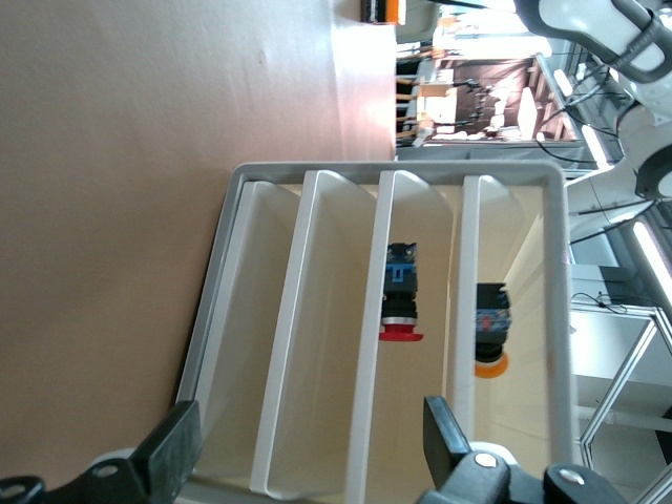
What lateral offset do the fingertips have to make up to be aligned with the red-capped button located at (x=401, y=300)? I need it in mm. Right 59 millimetres
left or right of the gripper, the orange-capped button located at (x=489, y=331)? Right
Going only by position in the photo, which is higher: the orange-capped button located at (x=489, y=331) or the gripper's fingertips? The orange-capped button located at (x=489, y=331)
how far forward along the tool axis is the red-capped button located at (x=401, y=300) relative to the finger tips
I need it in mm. 160 millimetres
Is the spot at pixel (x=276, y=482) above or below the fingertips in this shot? Below
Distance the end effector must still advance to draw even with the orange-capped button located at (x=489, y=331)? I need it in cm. 14.0 centimetres
